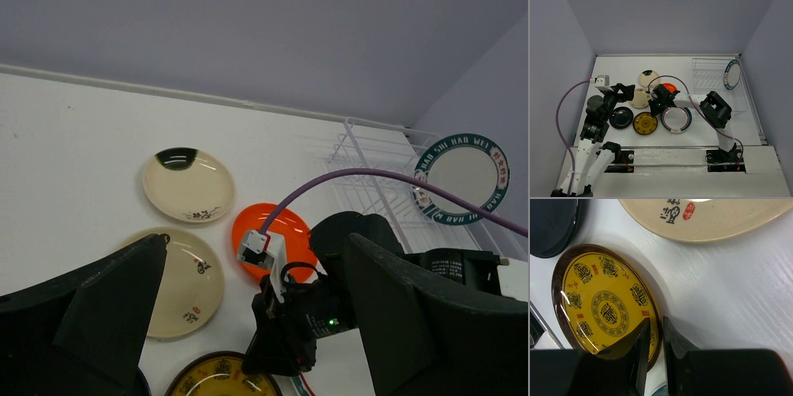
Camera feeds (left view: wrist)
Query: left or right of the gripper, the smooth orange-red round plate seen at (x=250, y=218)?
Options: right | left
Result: left
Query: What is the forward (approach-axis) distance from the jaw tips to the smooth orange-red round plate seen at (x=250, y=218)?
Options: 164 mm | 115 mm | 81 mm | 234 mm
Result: 234 mm
